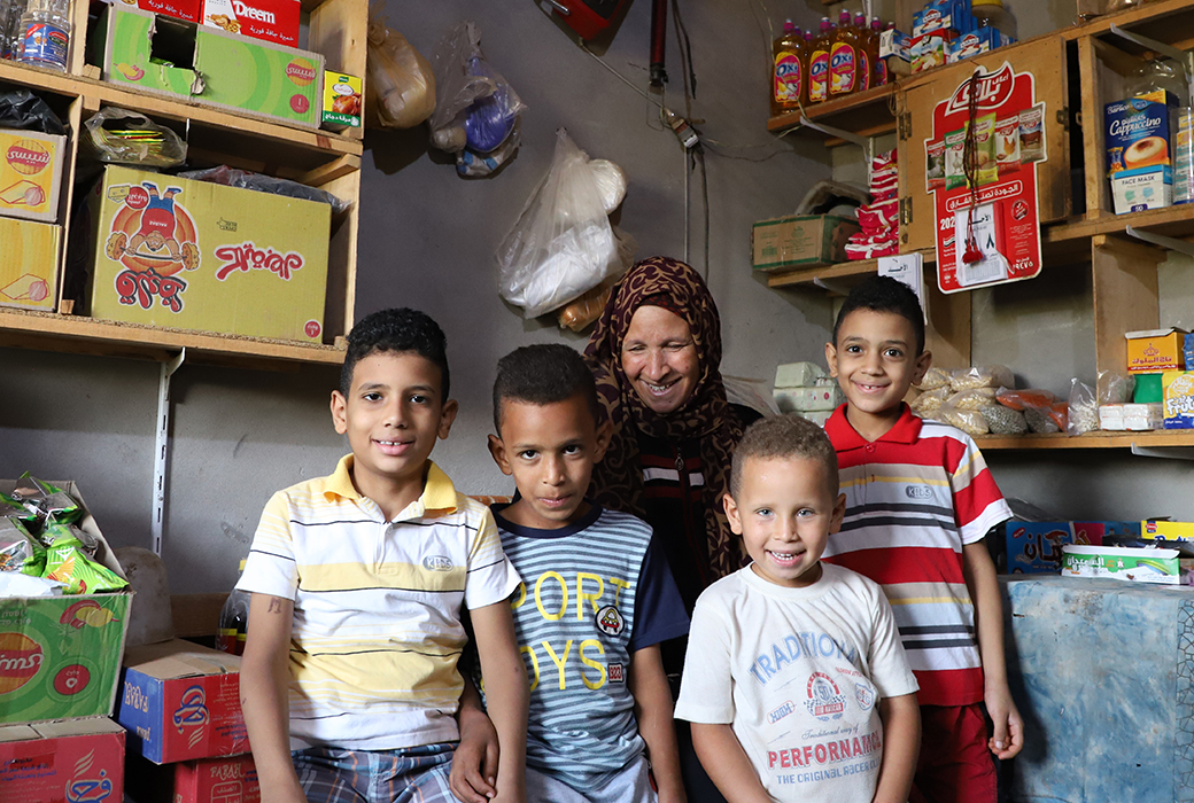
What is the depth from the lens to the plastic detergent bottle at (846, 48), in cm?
326.4
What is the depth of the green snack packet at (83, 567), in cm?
148.9
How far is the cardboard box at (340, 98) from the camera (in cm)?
212.1
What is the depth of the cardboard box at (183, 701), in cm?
141.9
